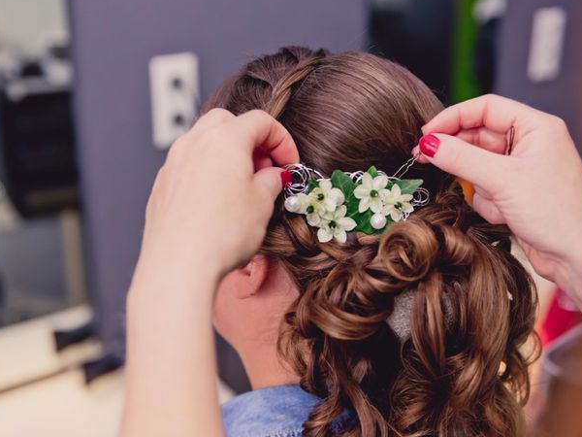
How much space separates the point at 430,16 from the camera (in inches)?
91.4

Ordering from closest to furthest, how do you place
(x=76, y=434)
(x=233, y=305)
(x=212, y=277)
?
(x=212, y=277)
(x=233, y=305)
(x=76, y=434)

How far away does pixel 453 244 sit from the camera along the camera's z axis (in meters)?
0.77

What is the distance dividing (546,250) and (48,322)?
48.3 inches

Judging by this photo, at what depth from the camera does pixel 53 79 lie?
1.53m

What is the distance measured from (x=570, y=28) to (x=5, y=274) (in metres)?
2.10

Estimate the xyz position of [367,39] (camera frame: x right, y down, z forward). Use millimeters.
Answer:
(215, -505, 1840)

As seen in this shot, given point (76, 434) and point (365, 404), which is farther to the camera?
point (76, 434)

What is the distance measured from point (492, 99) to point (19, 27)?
129 centimetres

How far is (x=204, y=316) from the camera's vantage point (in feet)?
1.99

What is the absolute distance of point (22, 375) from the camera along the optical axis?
1433 mm

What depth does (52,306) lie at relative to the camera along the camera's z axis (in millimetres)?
1711

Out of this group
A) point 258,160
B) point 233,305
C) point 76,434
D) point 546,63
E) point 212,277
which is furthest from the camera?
point 546,63

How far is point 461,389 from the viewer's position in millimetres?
798

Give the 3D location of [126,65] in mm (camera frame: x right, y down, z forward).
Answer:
(-345, -320, 1363)

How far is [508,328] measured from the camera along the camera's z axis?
83 centimetres

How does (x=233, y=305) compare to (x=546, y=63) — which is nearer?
(x=233, y=305)

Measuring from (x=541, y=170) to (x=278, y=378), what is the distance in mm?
464

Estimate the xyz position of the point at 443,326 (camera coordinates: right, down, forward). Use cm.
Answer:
(18, 13, 78)

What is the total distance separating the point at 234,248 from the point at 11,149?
1666 millimetres

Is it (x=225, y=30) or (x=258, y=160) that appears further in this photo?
(x=225, y=30)

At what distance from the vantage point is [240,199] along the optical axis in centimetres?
66

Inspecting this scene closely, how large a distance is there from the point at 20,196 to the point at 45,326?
605 mm
